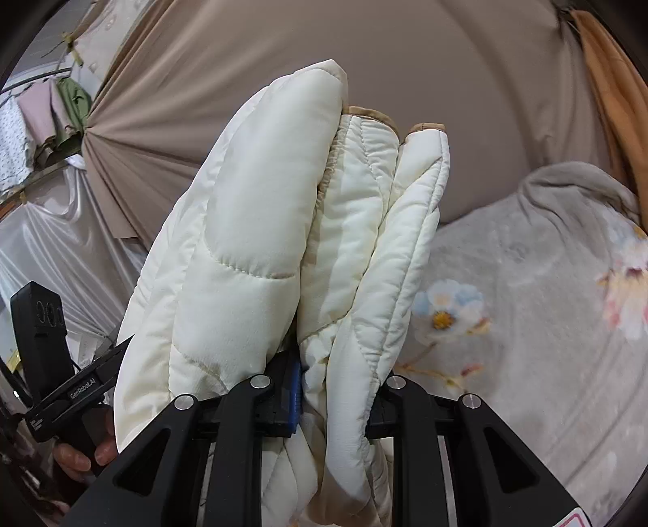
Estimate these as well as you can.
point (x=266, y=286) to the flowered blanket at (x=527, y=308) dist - 46 centimetres
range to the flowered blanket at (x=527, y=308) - 34 centimetres
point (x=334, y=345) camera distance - 8 centimetres
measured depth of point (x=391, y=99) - 43 centimetres
